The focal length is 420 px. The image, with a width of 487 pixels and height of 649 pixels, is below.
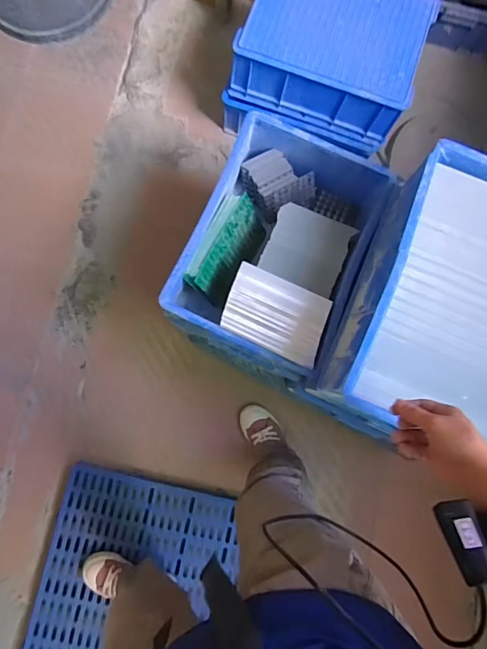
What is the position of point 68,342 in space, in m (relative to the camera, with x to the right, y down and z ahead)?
(-0.510, 0.050, 1.209)

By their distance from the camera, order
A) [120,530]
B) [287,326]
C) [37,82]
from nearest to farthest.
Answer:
[287,326]
[120,530]
[37,82]

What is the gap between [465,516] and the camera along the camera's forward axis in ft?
1.422

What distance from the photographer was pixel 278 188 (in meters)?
0.933

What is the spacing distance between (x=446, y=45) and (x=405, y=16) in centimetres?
40.9

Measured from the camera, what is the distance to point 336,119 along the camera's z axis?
3.677 ft

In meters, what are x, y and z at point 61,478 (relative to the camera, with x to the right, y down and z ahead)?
(-0.501, 0.422, 1.162)

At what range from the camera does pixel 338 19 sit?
1.006 metres

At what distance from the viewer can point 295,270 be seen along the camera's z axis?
33.92 inches

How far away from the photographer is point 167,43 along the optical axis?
1304 millimetres

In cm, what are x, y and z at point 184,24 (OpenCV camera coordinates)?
(-19.5, -98.5, 131.0)

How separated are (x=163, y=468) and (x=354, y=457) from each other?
1.825 feet

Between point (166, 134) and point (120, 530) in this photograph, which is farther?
point (166, 134)

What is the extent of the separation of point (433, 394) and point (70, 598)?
41.39 inches

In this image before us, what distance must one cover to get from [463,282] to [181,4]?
4.216 ft

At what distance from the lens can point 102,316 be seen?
122.6cm

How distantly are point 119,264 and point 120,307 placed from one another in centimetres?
13.1

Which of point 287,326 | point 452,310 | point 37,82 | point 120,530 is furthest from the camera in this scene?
point 37,82

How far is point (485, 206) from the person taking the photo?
0.721 m

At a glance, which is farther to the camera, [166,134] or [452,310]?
[166,134]

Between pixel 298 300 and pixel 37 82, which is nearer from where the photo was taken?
pixel 298 300

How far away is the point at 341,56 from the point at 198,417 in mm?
1039

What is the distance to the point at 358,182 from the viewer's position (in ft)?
3.058
